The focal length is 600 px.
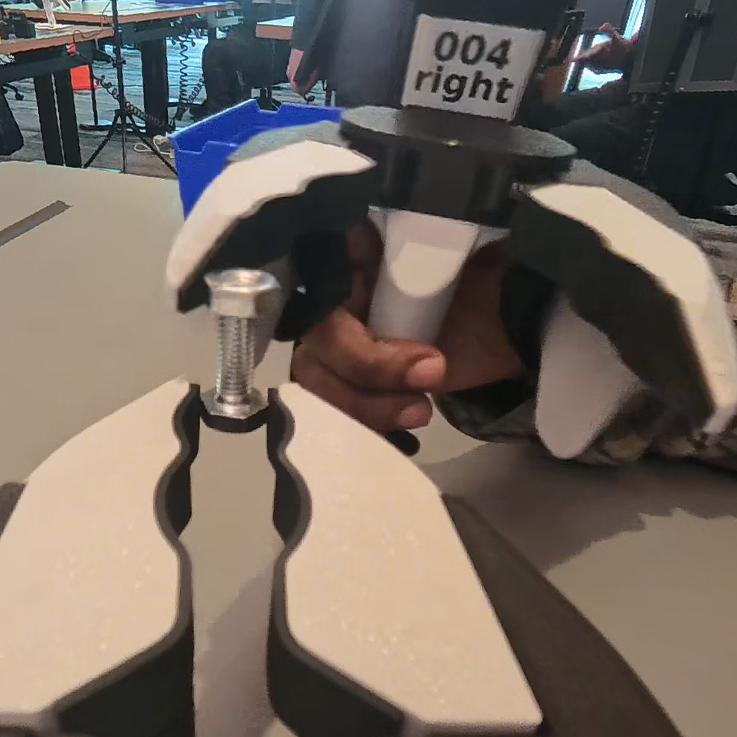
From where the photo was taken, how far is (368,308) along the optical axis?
22.3 cm

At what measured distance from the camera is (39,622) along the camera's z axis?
6.2 cm

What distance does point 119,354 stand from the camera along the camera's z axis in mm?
391

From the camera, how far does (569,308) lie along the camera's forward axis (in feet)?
0.580

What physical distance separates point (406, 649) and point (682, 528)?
0.997ft

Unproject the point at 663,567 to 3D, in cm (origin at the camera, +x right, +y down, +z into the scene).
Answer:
(13.1, 9.5, 30.4)

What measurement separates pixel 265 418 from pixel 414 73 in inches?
5.95

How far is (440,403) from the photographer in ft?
0.986

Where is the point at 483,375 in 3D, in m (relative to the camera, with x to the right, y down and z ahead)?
(0.042, 0.005, 0.252)

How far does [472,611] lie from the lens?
0.077m

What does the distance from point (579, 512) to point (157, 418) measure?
0.896 ft

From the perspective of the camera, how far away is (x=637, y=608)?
0.914ft

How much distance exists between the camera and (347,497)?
0.093m

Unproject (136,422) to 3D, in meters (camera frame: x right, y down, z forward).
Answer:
(-0.042, 0.010, 0.103)

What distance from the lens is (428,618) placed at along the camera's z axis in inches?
2.95
